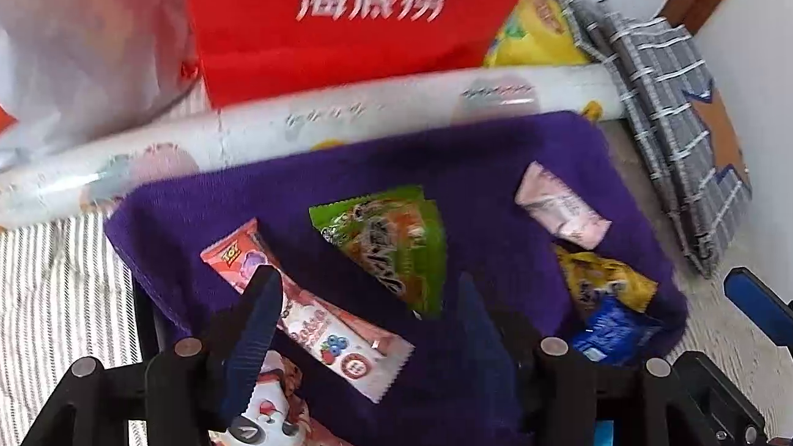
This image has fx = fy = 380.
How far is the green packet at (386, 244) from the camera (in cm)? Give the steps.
Real size ≈ 4.8 cm
Opposite edges: (366, 270), (425, 198)
Size in the image = sqrt((425 - 366)^2 + (270 - 198)^2) = 93 px
Depth = focal length * real size / size in the image = 380 * 4.8 / 93 = 19.6 cm
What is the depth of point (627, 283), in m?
0.175
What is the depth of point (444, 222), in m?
0.235
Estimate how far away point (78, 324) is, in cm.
16.3
